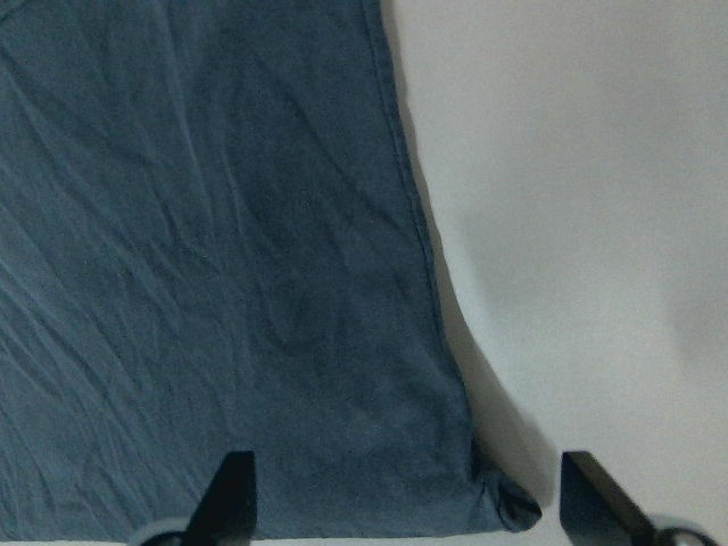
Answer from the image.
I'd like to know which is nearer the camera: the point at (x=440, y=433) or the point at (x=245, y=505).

I'd say the point at (x=245, y=505).

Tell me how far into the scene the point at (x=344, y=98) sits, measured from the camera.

That's 21.8 centimeters.

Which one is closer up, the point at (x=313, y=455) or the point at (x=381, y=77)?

That would be the point at (x=381, y=77).

